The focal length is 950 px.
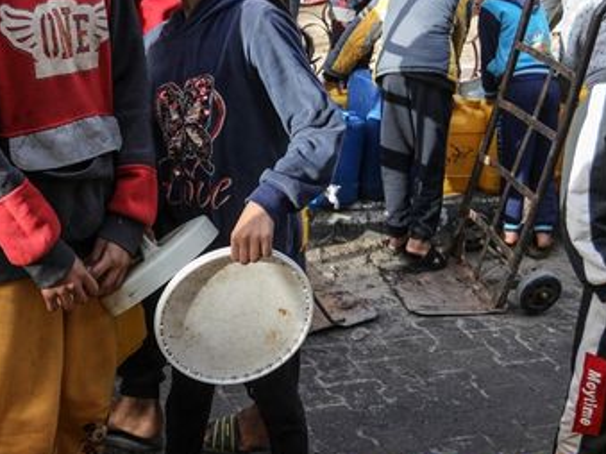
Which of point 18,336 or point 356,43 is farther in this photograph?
point 356,43

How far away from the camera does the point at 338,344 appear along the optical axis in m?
4.65

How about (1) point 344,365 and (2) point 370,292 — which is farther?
(2) point 370,292

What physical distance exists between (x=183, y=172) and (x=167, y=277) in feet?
1.34

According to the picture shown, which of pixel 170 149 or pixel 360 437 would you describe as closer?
pixel 170 149

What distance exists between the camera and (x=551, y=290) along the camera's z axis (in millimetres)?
5149

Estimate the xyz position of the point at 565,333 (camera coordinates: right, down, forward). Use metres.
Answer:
(1.36, 0.55, 5.01)

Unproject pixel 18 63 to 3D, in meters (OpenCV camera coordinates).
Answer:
(-0.68, -0.39, 2.25)

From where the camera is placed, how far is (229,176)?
2748 mm

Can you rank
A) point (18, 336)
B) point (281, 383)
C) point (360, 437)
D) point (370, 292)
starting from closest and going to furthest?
point (18, 336), point (281, 383), point (360, 437), point (370, 292)

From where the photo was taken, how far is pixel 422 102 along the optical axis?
18.0 ft

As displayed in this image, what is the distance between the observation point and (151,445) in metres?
3.67

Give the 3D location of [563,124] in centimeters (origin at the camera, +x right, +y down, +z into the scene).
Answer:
(129, -51, 479)

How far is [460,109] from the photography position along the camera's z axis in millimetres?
6174

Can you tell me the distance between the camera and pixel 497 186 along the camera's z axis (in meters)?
6.41

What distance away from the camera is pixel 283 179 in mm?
2488

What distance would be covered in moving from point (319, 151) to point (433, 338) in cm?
251

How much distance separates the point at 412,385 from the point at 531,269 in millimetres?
1683

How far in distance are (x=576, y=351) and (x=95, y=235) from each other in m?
1.67

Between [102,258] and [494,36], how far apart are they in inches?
165

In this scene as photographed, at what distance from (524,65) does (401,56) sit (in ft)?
2.98

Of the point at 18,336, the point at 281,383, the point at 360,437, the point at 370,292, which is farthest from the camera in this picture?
the point at 370,292

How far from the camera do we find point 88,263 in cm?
247
